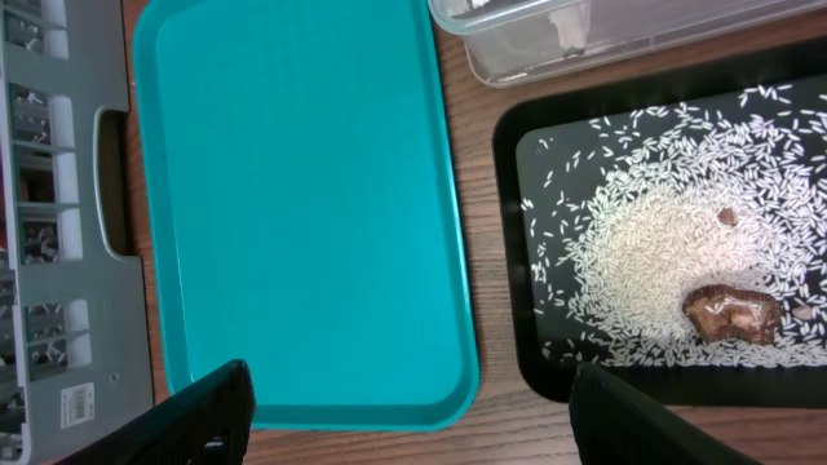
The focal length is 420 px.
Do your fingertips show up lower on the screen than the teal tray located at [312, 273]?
yes

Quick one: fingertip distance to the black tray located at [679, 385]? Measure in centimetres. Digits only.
24.4

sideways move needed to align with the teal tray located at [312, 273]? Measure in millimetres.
left: 85

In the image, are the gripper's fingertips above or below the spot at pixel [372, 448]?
above

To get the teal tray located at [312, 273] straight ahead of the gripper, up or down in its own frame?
down

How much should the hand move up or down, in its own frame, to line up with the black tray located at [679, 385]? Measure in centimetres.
down: 12.5

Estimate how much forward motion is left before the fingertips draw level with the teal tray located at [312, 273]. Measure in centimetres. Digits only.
23.8

